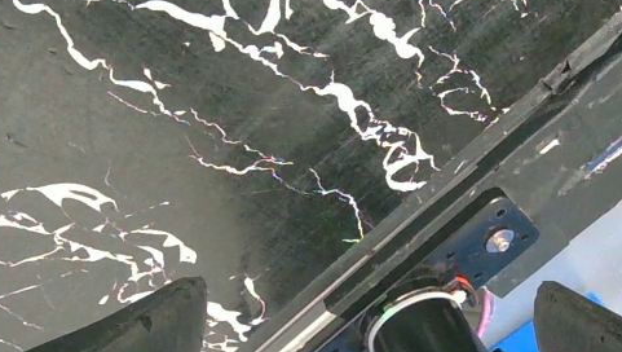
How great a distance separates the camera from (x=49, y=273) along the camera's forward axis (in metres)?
0.255

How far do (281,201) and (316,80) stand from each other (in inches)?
2.53

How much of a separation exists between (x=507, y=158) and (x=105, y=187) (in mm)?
211

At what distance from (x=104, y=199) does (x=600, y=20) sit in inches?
9.58

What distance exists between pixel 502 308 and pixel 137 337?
364 millimetres

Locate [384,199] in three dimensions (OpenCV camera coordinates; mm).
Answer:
(40, 13, 296)

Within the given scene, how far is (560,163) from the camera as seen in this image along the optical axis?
33.1 centimetres

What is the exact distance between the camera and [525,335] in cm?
43.9

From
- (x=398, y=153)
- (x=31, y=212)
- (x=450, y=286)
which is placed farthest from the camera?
(x=450, y=286)

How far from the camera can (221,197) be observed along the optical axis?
25.9 centimetres

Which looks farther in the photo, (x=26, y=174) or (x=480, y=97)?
(x=480, y=97)

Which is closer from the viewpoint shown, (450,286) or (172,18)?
(172,18)

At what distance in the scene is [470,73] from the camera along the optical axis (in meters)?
0.260

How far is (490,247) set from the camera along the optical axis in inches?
13.98

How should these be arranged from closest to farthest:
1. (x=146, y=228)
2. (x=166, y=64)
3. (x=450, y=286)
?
(x=166, y=64) < (x=146, y=228) < (x=450, y=286)

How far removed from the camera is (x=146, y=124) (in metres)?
0.225

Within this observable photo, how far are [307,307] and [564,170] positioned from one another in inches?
7.09

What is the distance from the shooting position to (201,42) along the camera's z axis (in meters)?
0.212

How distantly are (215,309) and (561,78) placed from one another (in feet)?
0.741

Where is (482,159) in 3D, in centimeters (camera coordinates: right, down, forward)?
(9.6, -0.9, 30.6)

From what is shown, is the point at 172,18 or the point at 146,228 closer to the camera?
the point at 172,18

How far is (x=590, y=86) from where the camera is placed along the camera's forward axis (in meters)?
0.298

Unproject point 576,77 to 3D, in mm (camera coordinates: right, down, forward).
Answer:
(146, -55, 298)
